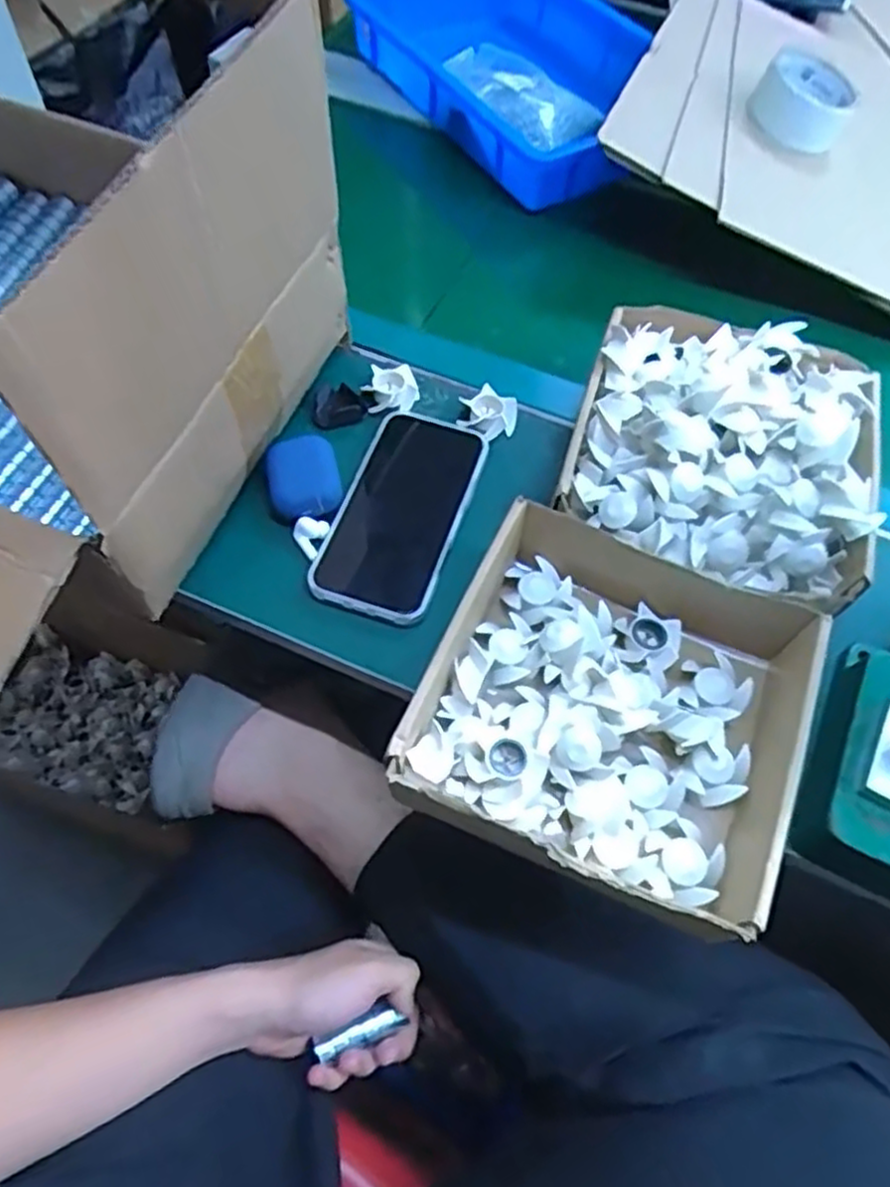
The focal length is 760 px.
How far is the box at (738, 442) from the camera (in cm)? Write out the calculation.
Opposite edges: (573, 428), (881, 515)
Physical size across the line of sight: about 22.0 cm
Size in the image = sqrt((881 - 573)^2 + (515 - 428)^2) = 320 px
Distance = focal length * physical size / size in the image = 760 * 22.0 / 320 = 52.2 cm
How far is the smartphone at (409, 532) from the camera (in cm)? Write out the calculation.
Opposite edges: (437, 420), (359, 614)
Physical size across the line of sight: about 14.6 cm
Size in the image = sqrt((437 - 359)^2 + (614 - 420)^2) = 209 px
Distance = focal length * physical size / size in the image = 760 * 14.6 / 209 = 53.1 cm
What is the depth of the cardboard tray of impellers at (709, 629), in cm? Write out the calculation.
Opposite edges: (434, 651), (797, 792)
Physical size across the line of sight: about 22.6 cm
Size in the image = sqrt((797 - 434)^2 + (792 - 651)^2) = 389 px
Distance = focal length * physical size / size in the image = 760 * 22.6 / 389 = 44.2 cm
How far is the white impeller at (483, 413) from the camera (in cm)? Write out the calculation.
Opposite edges: (457, 420), (517, 420)
Physical size across the line of sight: about 4.6 cm
Size in the image = 517 - 457 = 60 px
Distance = focal length * physical size / size in the image = 760 * 4.6 / 60 = 58.3 cm
